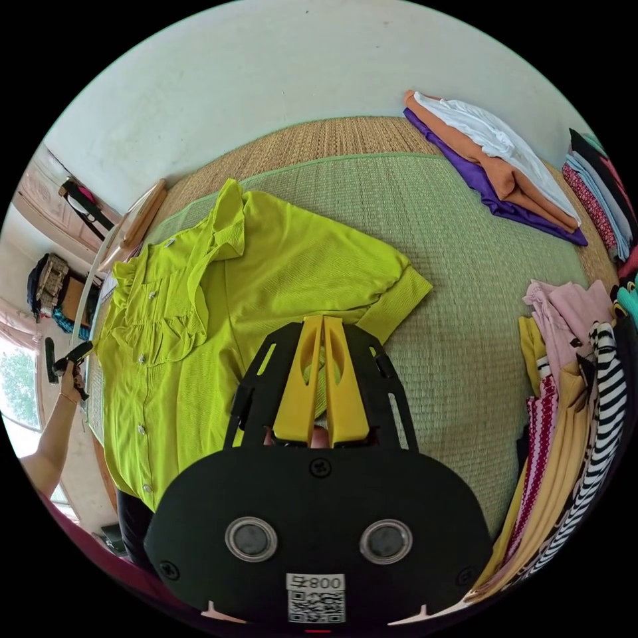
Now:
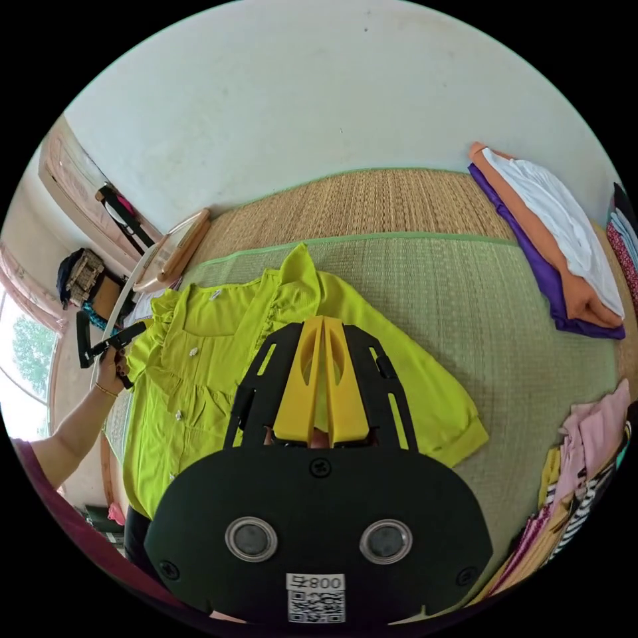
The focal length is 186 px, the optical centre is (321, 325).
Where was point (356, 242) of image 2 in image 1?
[292, 170]
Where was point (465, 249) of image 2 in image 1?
[389, 162]
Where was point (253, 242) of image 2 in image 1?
[205, 192]
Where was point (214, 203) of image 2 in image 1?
[170, 173]
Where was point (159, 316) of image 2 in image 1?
[121, 279]
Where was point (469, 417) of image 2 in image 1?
[402, 264]
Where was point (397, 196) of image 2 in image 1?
[332, 135]
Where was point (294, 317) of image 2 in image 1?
[235, 226]
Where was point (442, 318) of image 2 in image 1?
[366, 206]
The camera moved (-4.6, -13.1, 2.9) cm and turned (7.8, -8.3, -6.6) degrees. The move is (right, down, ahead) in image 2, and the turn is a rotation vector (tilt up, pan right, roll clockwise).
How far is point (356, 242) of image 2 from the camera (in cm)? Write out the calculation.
In image 1: (292, 170)
Lens distortion: too large to triangulate
Depth by eye ~ 34.0 cm
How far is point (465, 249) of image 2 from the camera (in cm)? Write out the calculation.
In image 1: (389, 162)
Lens distortion: too large to triangulate
Depth by eye ~ 25.9 cm
